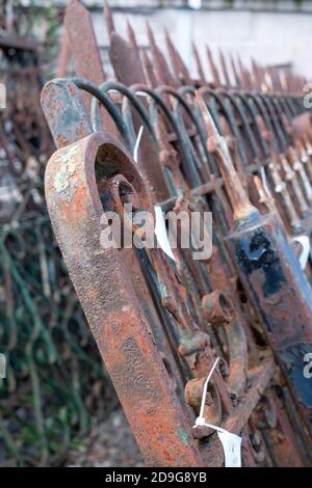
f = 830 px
Compute the norm of the vector from the arrow-shaped spike located at [226, 165] to the white label tied with string located at [157, 212]. No need to be exact. Reply in plain English.
The straight-line distance between the arrow-shaped spike located at [226, 165] and the white label tied with string located at [157, 212] is 189 millimeters.
Distance between the spot at [269, 277] and the spot at [93, 69] please
No need to be exact. Reply in plain English.
The spot at [269, 277] and the spot at [93, 69] are 448 millimeters apart.
is the camera less than 600 millimeters away from the arrow-shaped spike located at [226, 165]
True or false?
false
State how much farther from the camera the spot at [93, 69] is than the white label tied with string located at [157, 212]. No need to be exact. Reply in plain English.
Along the optical axis, the spot at [93, 69] is offset behind the white label tied with string located at [157, 212] by 309 millimeters.
What's the depth of the spot at [269, 277] in this frame? No need to be exact. Reply in plain English.
The distance between the camera and the spot at [269, 277] comes out to 1073 millimeters.
What is the distance between the spot at [206, 269] and the spot at [84, 268], measured point to point? No need to be exact. Reply in plain English.
The Euclidean distance from the spot at [206, 269] to the spot at [84, 268] measures 314 millimeters.
At what distance from the camera does the spot at [84, 268] appear? No need to be exact. Reply in plain English.
The photo places the spot at [84, 268] at a depth of 847 millimeters.
